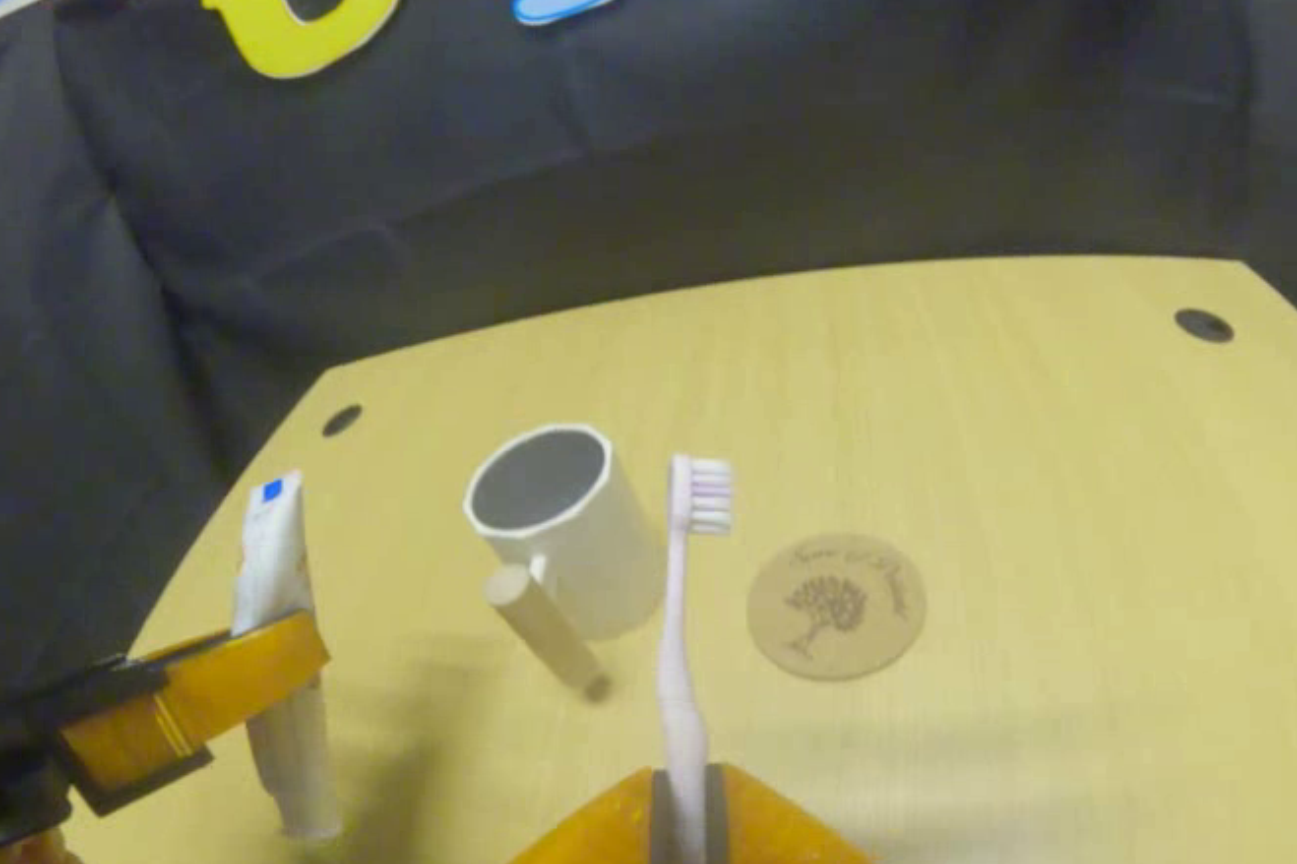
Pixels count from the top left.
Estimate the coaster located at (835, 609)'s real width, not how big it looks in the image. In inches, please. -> 3.5 inches
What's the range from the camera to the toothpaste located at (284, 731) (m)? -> 0.195 meters
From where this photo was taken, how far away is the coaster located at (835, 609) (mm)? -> 301 millimeters
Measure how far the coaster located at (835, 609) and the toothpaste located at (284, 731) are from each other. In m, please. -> 0.256 meters
